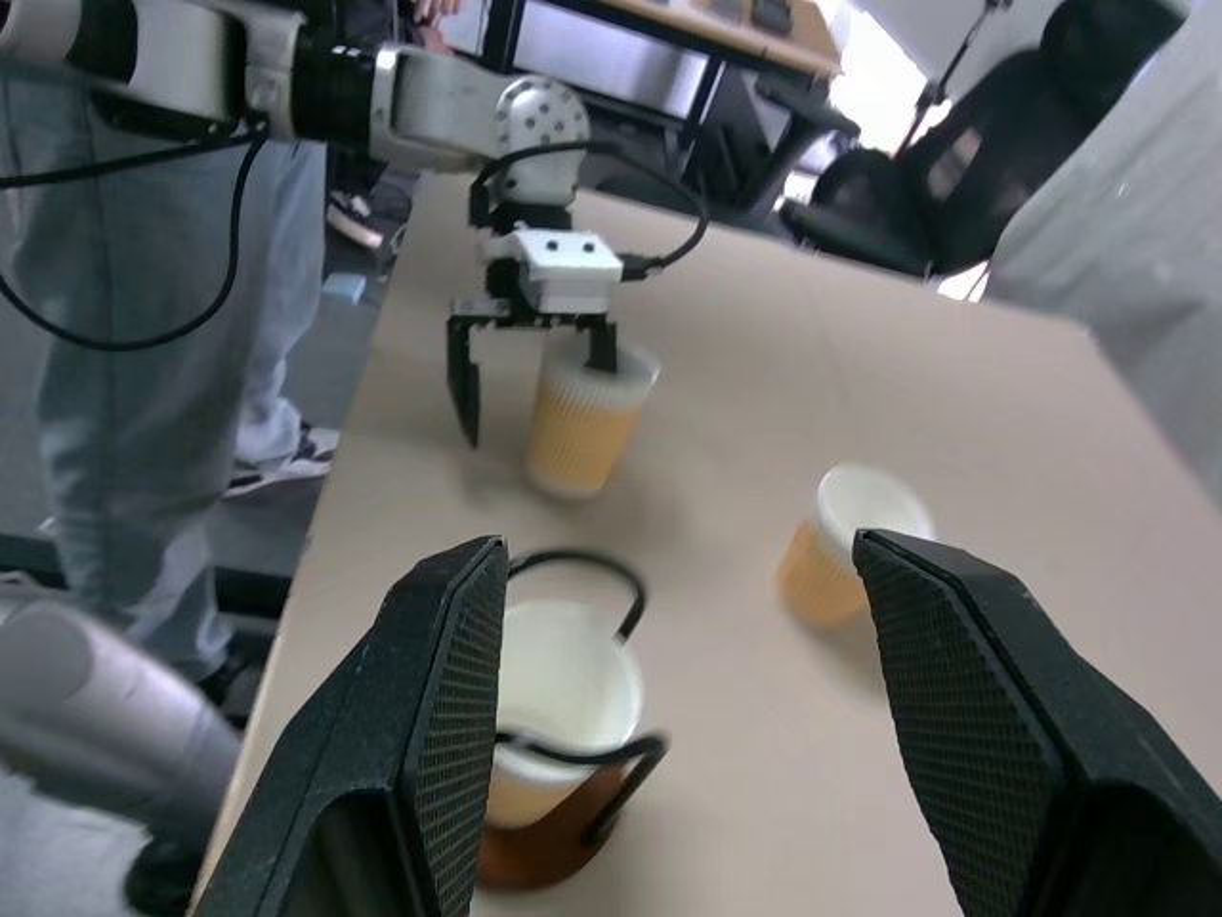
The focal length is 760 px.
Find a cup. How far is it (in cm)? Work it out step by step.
Position in the image: (854, 495)
Opposite edges: (786, 599), (902, 483)
Apparent size = √((902 − 786)² + (599 − 483)²) = 164 px
True size ≈ 9.8 cm
Distance = focal length × true size ÷ apparent size = 760 × 9.8 ÷ 164 = 45.4 cm
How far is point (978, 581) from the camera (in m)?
0.08
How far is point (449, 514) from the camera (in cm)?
44.5
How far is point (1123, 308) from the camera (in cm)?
98.0
